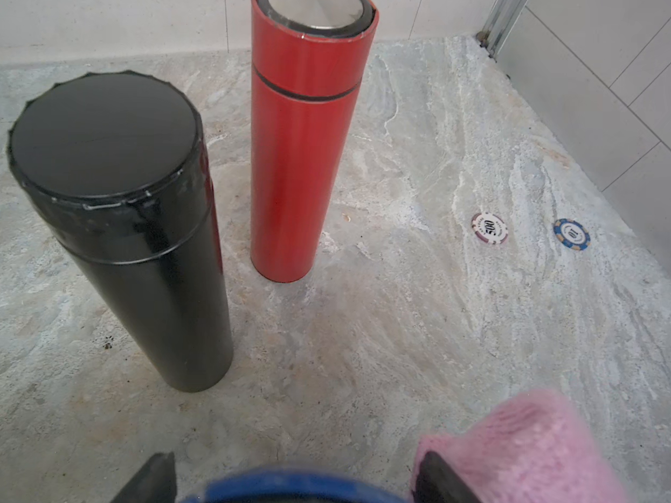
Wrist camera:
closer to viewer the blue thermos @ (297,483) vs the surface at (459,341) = the blue thermos @ (297,483)
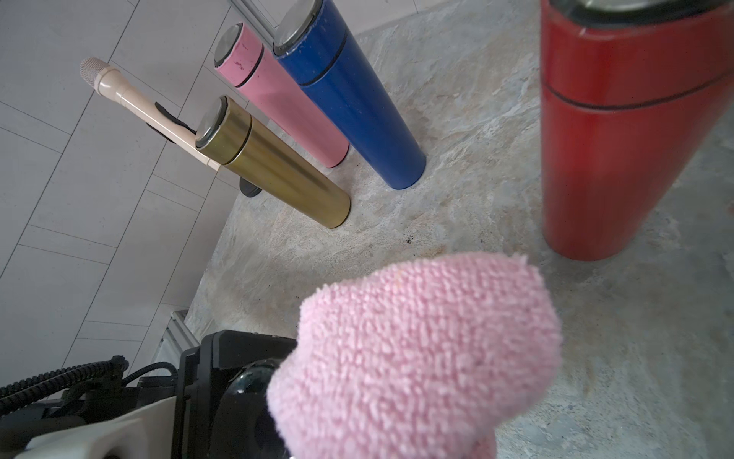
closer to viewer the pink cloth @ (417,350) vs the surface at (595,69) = the pink cloth @ (417,350)
